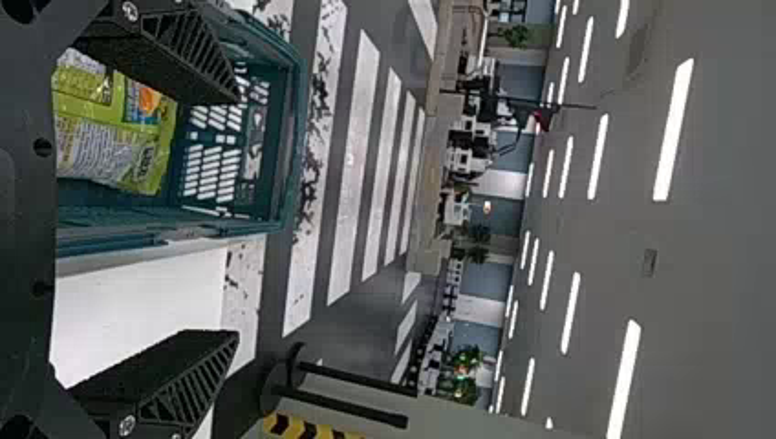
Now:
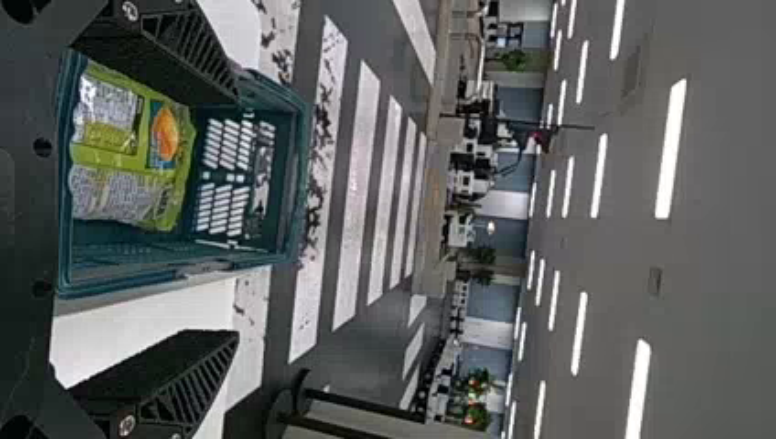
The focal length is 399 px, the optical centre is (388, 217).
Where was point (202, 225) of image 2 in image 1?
[189, 190]
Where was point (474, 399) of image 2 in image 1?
[464, 374]
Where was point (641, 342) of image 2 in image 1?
[632, 324]
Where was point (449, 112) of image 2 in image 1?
[449, 88]
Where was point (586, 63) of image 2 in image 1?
[590, 41]
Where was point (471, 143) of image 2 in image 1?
[470, 121]
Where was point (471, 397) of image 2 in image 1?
[461, 372]
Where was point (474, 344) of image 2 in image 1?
[466, 321]
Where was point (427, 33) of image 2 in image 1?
[429, 5]
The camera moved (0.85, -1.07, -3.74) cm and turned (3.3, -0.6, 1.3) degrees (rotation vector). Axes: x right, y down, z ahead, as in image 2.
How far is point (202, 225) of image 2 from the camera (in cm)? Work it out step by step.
Same point in image 1: (189, 190)
Lens distortion: small
With the camera's turn undone = (189, 190) rotated by (-3.3, 0.6, -1.3) degrees = (194, 218)
Parallax in x = 194 − 202 = -8 px, too small to triangulate
Depth by eye ≈ 53.1 cm
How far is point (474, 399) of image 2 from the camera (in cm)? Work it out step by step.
Same point in image 1: (464, 374)
Lens distortion: small
With the camera's turn undone = (464, 374) rotated by (-3.3, 0.6, -1.3) degrees = (474, 400)
Parallax in y = 400 − 399 = 1 px, too small to triangulate
Depth by eye ≈ 993.4 cm
